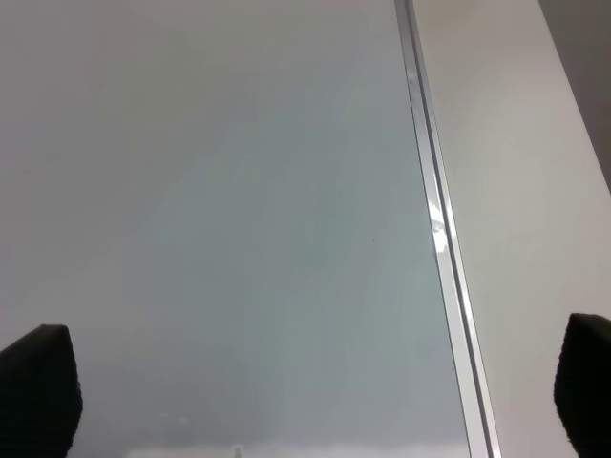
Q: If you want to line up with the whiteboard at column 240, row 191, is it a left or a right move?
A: My answer: left.
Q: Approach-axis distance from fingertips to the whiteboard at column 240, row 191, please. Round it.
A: Still 34 cm.
